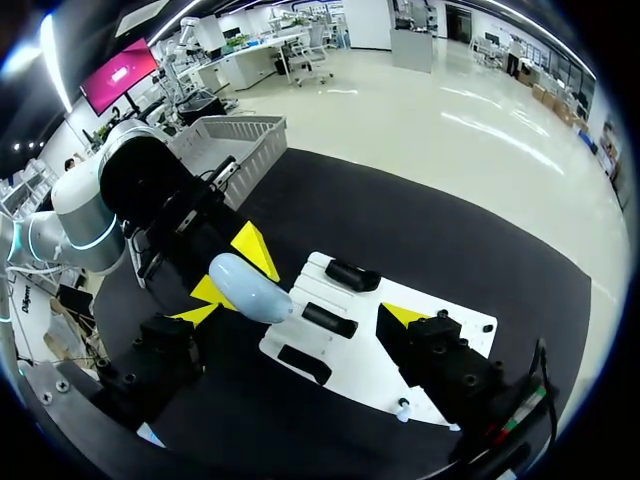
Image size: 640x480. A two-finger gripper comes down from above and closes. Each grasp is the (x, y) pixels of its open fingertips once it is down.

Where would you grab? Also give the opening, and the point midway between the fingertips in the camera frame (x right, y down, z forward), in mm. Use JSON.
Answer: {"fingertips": [[344, 296], [359, 263]], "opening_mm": 47, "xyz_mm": [56, 58, 259]}

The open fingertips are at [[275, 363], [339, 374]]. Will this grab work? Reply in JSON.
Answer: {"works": true}

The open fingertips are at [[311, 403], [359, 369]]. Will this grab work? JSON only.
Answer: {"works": false, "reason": "slips"}

